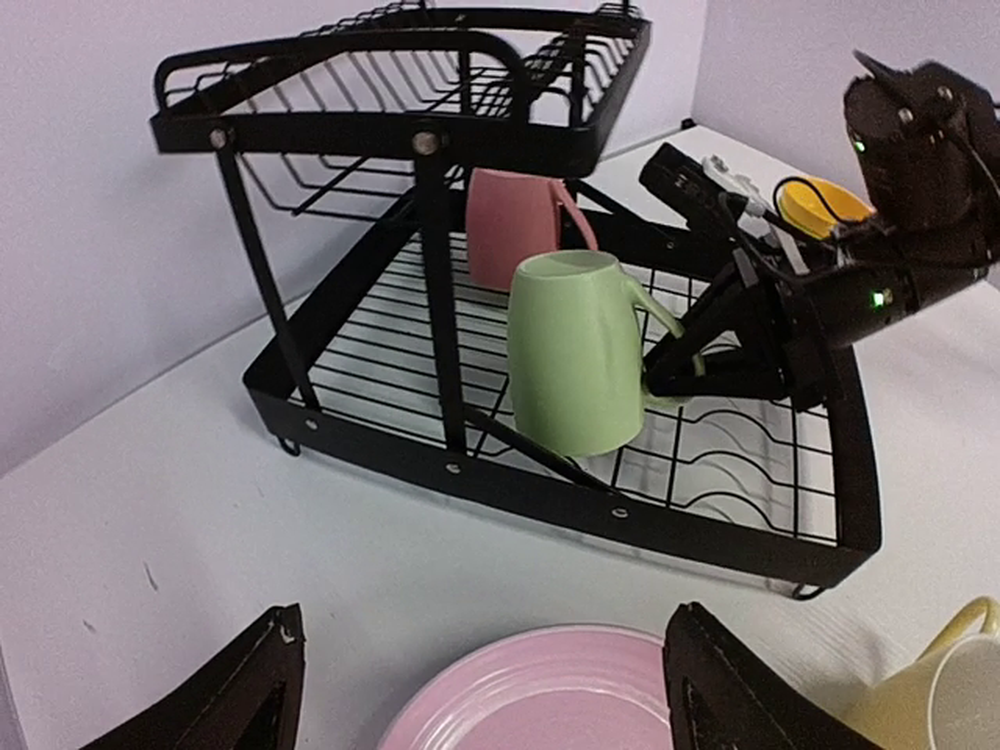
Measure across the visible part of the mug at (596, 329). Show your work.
Actual size ≈ 11.0 cm
Opposite edges: (596, 252), (596, 453)
Size in pixels = 453 − 252 = 201 px
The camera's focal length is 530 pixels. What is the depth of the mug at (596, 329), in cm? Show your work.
Depth = focal length × actual size ÷ size in pixels = 530 × 11.0 ÷ 201 = 29.0 cm
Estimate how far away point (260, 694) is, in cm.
7.2
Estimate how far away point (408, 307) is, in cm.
46.8
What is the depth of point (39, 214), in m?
0.297
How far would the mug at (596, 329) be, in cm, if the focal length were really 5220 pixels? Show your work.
Depth = focal length × actual size ÷ size in pixels = 5220 × 11.0 ÷ 201 = 285.7 cm
